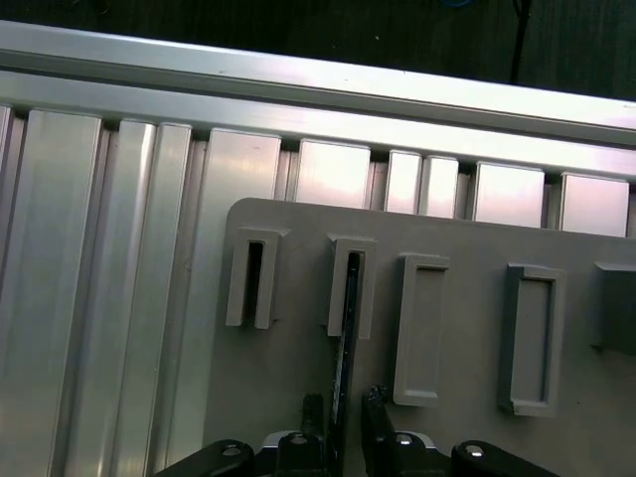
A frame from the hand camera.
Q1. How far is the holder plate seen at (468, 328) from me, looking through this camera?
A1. 164 mm

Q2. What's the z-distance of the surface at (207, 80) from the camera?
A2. 172 mm

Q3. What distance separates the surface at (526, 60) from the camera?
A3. 1066 mm

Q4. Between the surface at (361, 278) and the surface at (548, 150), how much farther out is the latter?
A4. 31 mm

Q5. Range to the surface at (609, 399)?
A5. 165 mm

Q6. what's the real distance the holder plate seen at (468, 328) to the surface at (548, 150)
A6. 89 mm

